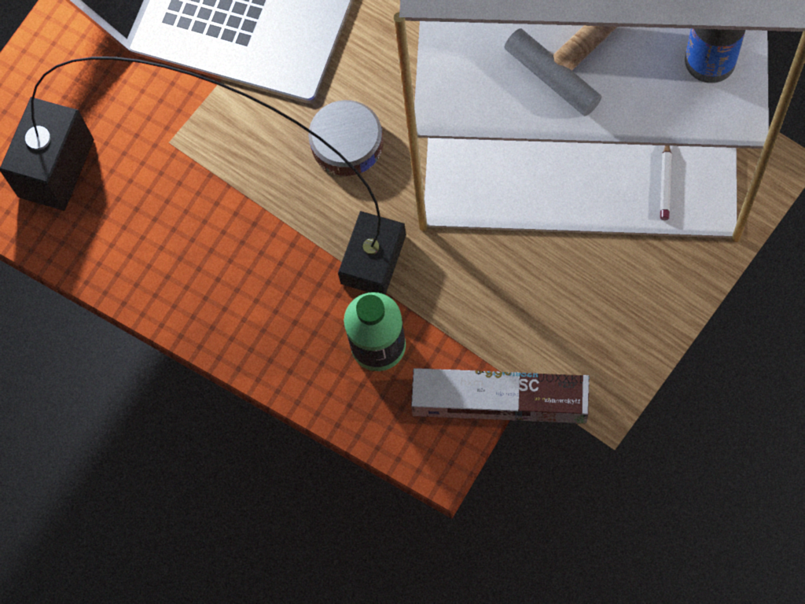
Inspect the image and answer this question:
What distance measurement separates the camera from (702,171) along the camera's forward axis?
1.956 m

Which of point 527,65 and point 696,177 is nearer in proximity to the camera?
point 527,65

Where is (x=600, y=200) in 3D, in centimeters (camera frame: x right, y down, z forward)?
(22.8, -11.6, 195.1)

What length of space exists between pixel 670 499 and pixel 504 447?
0.865 feet

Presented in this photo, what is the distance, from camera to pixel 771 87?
2.793 meters

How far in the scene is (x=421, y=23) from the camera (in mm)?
1765

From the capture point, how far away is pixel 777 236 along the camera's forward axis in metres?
2.707

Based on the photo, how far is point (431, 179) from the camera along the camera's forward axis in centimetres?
197.1

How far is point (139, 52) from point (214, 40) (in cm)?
9.1

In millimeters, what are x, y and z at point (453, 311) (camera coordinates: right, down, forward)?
(58, 11, 1923)

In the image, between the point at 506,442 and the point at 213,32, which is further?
the point at 506,442

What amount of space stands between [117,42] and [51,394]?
0.823 meters

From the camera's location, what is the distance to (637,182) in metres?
1.956

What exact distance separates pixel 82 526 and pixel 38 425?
179mm

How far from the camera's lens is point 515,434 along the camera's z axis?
2623 millimetres

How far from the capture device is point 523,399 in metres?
1.844

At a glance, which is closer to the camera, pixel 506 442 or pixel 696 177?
pixel 696 177
